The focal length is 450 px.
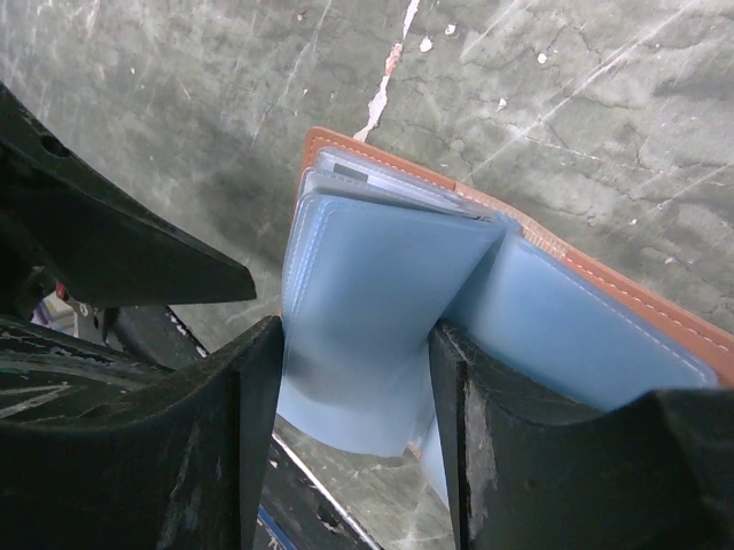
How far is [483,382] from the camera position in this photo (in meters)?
0.090

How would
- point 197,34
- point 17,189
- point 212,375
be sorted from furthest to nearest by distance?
point 197,34 → point 17,189 → point 212,375

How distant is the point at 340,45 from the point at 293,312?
3.66 inches

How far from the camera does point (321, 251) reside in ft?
0.394

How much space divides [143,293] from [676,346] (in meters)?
0.171

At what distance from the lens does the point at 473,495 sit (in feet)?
0.302

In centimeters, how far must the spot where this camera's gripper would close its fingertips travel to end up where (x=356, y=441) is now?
4.2

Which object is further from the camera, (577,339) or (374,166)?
(374,166)

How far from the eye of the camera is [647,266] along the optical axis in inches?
4.52

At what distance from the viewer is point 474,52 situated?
0.127m

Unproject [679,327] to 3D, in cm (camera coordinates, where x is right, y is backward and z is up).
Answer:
(7.4, -10.8, -1.3)

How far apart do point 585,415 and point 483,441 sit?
2.1 cm

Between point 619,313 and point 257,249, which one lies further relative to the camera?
point 257,249

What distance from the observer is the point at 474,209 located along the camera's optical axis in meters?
0.137

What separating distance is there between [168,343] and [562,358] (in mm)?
248

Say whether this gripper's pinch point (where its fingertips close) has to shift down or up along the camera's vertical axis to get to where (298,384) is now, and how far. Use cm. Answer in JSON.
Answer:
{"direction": "down", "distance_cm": 2.0}

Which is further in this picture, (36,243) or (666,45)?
(36,243)

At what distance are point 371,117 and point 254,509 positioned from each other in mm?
123

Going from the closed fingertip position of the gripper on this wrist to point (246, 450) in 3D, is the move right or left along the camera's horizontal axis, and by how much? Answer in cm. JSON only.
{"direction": "left", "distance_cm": 2.7}

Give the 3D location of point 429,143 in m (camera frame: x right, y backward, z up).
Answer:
(0.017, -0.143, 0.041)

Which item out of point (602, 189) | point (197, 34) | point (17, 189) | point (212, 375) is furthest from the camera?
point (197, 34)

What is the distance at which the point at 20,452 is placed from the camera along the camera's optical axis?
0.139 feet

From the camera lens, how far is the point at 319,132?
0.168 meters

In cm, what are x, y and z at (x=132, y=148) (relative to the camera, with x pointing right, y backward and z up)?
(-13.7, -25.2, 7.0)

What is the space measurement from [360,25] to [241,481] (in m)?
0.138

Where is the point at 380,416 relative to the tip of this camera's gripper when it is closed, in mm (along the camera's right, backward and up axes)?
(5, 1, -31)

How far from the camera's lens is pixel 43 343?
0.113 meters
